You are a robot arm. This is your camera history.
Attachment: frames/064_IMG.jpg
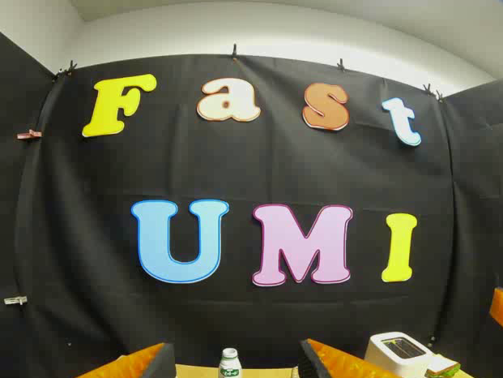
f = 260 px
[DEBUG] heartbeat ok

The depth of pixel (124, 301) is 73 cm.
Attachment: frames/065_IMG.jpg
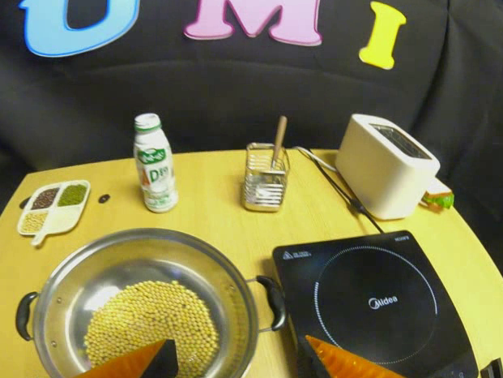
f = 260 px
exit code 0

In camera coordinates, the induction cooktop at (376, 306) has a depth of 27 cm.
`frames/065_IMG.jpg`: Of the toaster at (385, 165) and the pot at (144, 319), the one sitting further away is the toaster.
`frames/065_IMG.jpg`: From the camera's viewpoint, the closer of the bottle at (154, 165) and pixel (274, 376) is pixel (274, 376).
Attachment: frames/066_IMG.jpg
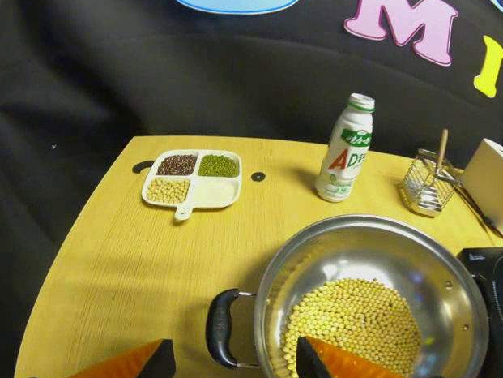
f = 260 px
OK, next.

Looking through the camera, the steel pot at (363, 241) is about 29 cm away.
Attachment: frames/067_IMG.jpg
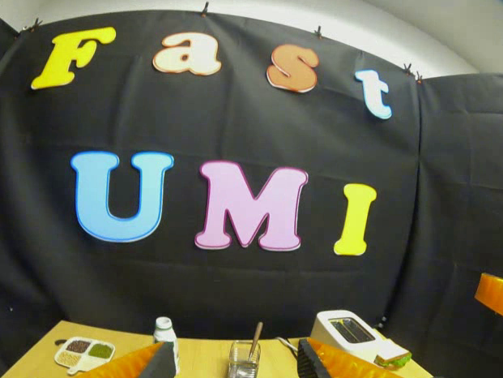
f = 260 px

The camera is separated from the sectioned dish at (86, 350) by 46 cm.
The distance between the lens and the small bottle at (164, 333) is 47 cm.
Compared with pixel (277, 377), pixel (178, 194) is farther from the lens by 27 cm.
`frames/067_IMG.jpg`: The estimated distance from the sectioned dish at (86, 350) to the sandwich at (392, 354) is 83 cm.
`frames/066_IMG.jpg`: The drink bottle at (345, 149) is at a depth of 36 cm.
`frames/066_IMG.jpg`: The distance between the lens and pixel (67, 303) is 22 cm.
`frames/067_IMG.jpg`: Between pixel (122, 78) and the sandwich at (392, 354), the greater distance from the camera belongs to pixel (122, 78).
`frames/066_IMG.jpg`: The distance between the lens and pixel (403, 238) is 28 cm.
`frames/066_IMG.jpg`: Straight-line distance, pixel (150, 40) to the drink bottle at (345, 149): 46 cm.
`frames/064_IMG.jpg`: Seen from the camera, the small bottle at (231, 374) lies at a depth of 47 cm.
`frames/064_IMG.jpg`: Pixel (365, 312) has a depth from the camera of 80 cm.
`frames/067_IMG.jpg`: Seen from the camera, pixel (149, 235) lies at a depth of 73 cm.
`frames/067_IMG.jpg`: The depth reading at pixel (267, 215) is 82 cm.
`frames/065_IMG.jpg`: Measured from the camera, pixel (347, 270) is 31 cm away.
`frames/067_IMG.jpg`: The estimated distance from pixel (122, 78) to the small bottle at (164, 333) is 87 cm.
